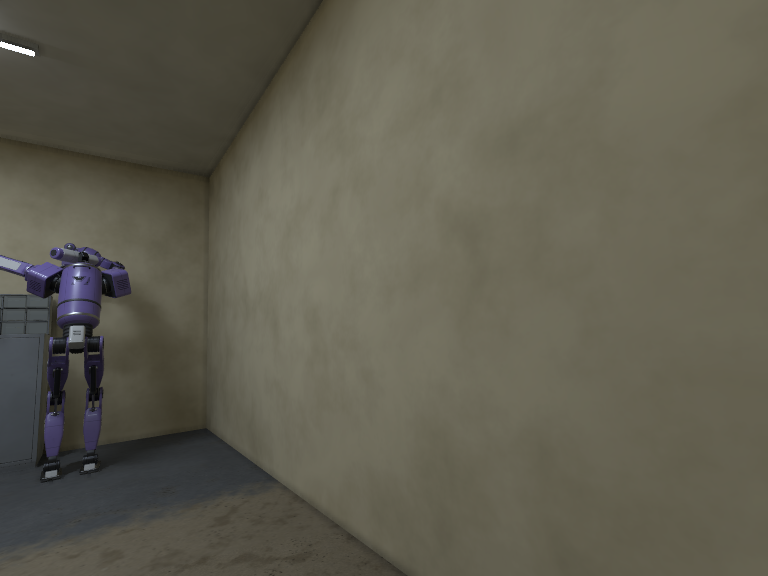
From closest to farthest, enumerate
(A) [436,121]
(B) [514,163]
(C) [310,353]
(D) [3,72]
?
(B) [514,163], (A) [436,121], (C) [310,353], (D) [3,72]

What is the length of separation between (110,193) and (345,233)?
2.90m

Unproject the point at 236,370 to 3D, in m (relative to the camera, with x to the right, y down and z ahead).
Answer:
(-1.104, 0.617, 2.902)

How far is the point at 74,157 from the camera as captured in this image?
329.4 centimetres

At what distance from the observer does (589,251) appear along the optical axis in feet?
2.71

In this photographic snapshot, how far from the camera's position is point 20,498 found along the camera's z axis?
2074mm

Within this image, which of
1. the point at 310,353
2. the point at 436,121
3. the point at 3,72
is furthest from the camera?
the point at 3,72

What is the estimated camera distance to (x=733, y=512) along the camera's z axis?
625 millimetres

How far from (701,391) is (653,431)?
0.372 feet

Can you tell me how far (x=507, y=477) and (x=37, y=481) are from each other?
284.3 cm

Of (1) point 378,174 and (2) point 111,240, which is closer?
(1) point 378,174

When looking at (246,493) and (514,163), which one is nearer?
(514,163)

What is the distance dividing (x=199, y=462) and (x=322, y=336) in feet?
5.01

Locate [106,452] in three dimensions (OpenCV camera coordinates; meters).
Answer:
(-2.091, 1.240, 2.923)

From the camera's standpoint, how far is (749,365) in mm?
616

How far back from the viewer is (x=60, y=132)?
3.00 meters

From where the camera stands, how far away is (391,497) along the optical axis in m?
1.34

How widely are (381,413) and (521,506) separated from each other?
58.7cm

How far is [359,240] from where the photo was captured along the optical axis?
5.160ft

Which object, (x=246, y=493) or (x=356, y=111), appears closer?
(x=356, y=111)

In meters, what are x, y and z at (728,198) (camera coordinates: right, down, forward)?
(0.573, -0.149, 0.645)

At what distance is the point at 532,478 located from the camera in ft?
3.00

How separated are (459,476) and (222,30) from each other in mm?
2424
